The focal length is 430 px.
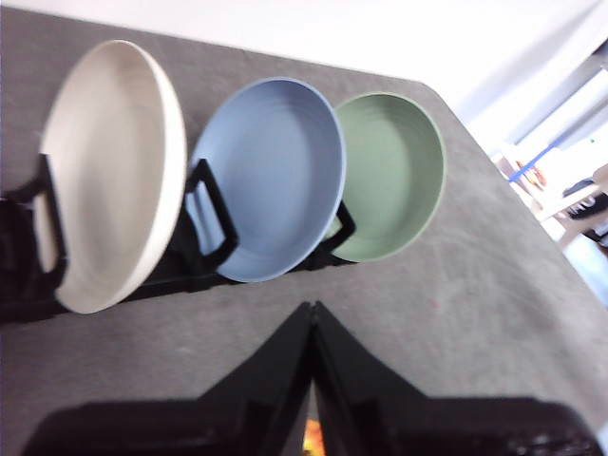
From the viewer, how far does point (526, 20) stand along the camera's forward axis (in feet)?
3.299

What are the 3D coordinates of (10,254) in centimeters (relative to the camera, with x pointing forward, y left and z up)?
(35.2, 24.4, -2.1)

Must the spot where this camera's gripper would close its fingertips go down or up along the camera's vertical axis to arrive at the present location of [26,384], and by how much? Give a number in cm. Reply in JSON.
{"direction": "down", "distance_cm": 8.5}

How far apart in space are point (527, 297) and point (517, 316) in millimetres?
64

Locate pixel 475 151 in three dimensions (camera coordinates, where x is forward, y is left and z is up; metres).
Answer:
(0.974, -0.370, 0.173)

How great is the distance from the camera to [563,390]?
620 mm

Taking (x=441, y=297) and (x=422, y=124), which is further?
(x=441, y=297)

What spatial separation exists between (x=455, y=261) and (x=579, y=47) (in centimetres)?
91.7

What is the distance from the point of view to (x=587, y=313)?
784 mm

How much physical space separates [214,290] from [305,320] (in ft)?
1.134

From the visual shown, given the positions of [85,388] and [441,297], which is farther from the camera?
[441,297]

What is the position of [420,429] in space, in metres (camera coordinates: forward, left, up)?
(0.052, -0.013, -0.024)

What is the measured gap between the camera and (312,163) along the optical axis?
407 millimetres

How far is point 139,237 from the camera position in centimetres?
29.4

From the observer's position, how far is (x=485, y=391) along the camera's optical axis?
1.780ft

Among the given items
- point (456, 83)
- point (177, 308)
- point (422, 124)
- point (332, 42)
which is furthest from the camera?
point (456, 83)

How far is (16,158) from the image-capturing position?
423mm

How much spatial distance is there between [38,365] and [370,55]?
797 millimetres

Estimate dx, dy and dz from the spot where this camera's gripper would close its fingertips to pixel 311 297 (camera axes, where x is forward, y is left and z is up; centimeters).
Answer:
(37.4, 0.1, -5.0)

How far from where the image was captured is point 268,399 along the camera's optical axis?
0.077 m

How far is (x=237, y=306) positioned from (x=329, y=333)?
352 mm

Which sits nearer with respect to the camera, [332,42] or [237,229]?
[237,229]

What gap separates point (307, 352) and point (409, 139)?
43.1 centimetres

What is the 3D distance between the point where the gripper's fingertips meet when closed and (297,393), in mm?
26

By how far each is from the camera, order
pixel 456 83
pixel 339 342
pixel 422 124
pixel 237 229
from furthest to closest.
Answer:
pixel 456 83 > pixel 422 124 > pixel 237 229 > pixel 339 342

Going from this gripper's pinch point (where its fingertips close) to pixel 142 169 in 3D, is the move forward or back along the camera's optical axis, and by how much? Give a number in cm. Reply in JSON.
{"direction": "forward", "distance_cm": 20.1}

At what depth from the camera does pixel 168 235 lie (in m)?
0.274
